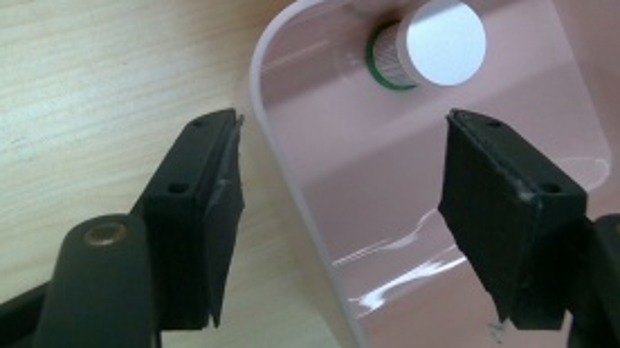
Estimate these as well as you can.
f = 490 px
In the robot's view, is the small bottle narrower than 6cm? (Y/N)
Y
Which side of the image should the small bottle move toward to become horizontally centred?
left
